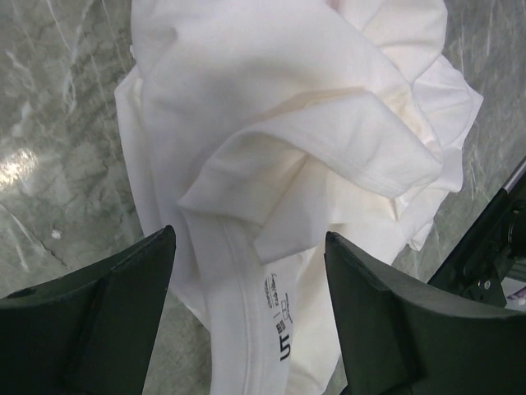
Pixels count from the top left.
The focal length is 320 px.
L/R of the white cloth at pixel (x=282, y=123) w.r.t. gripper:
right
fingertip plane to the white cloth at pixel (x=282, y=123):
4.3cm
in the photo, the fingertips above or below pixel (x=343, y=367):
above
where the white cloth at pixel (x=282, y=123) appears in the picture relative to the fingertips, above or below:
above
